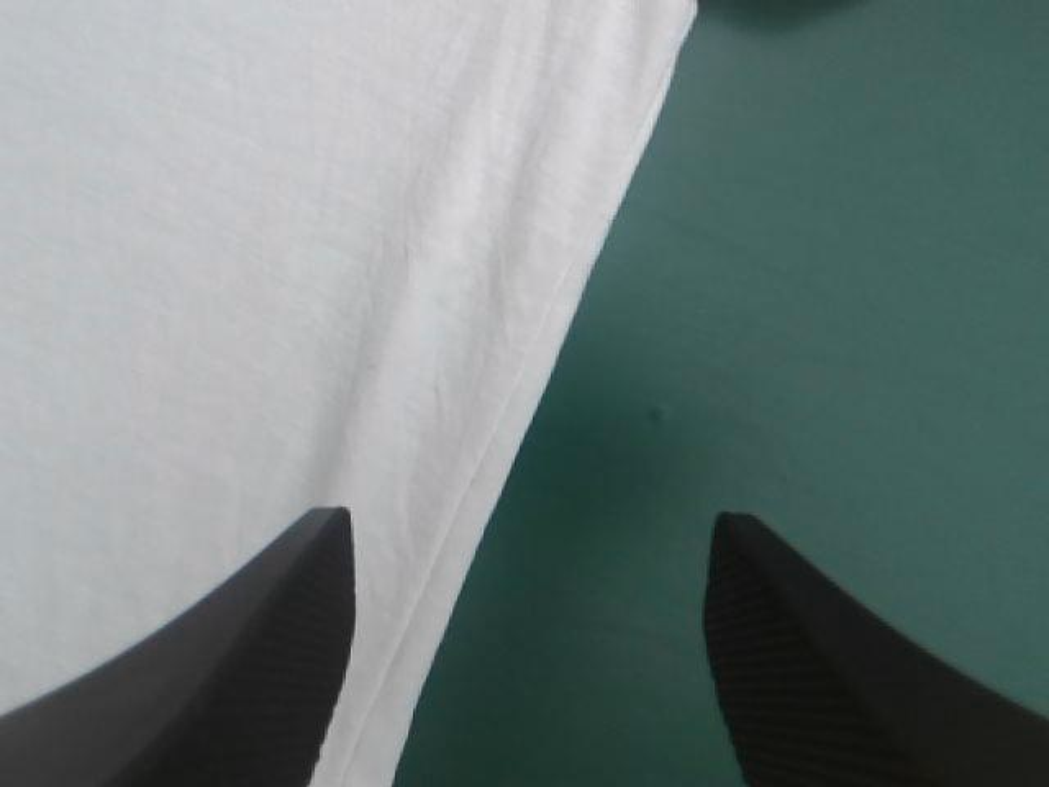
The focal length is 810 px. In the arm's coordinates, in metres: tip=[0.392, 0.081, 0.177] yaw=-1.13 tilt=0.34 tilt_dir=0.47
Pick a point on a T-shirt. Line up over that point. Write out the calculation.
T-shirt: at (246, 297)
Spot straight below the gripper: (530, 467)
Offset right in the image ≈ -0.077 m
Offset up in the image ≈ 0.044 m
Image right, in the arm's axes = (cos(yaw), sin(yaw)) = (cos(-1.13), sin(-1.13)) = (0.427, -0.904)
Image up, in the arm's axes = (-sin(yaw), cos(yaw)) = (0.904, 0.427)
Move = offset right × image right + offset up × image up = -0.077 × (0.427, -0.904) + 0.044 × (0.904, 0.427) = (0.007, 0.088) m
Goal = tip + move = (0.392, 0.081) + (0.007, 0.088) = (0.399, 0.169) m
Distance to move = √(0.007² + 0.088²) = 0.088 m
Lined up before the move (within 0.02 m)? 0.088 ≥ 0.02, so no
